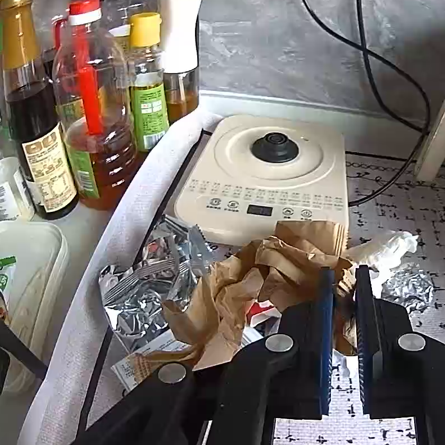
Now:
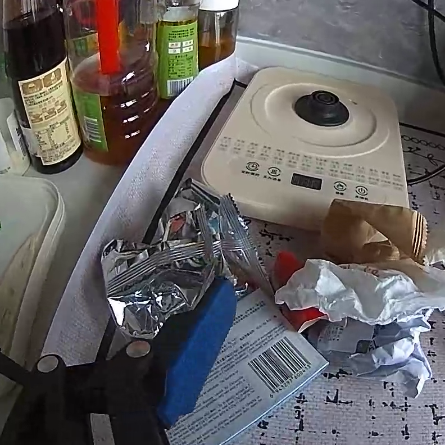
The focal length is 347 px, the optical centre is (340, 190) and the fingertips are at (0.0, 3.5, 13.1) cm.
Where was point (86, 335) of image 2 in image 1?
[89, 339]
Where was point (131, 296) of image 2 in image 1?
[122, 305]
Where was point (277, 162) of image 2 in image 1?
[236, 197]
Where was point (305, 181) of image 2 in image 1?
[259, 210]
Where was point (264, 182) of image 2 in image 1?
[225, 213]
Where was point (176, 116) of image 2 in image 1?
[152, 166]
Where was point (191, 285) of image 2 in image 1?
[165, 291]
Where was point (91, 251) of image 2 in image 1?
[90, 276]
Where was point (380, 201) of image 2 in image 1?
[322, 221]
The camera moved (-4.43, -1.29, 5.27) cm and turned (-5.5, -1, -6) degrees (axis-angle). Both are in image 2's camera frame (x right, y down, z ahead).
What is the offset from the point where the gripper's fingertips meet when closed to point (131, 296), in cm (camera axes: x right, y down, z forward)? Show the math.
Match in image 1: (122, 305)
Lens distortion: too large to triangulate
Depth ~ 16.1 cm
Right of the camera ~ -11.6 cm
Down from the camera ~ 5.9 cm
Offset = (right, down, depth) - fingertips = (-11.6, 5.9, 16.1) - (0.0, 3.5, 13.1) = (-11.6, 2.4, 3.0) cm
Between the fingers? no
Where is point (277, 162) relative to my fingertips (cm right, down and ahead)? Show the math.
Match in image 1: (236, 197)
Lens distortion: too large to triangulate
Depth ~ 28.0 cm
Right of the camera = (x - centre x) * depth / focal length = (277 - 340) * 28.0 / 347 = -5.1 cm
Down from the camera = (y - centre y) * depth / focal length = (162 - 190) * 28.0 / 347 = -2.3 cm
Offset = (right, down, depth) - fingertips = (-5.1, -2.3, 28.0) - (0.0, 3.5, 13.1) = (-5.1, -5.8, 14.9) cm
Between the fingers? no
